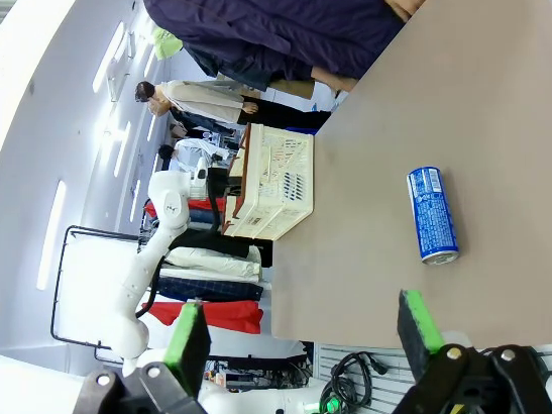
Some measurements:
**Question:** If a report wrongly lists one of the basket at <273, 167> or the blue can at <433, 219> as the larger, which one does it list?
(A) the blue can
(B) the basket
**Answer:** A

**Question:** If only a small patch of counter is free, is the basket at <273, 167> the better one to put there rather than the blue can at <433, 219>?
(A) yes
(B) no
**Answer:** B

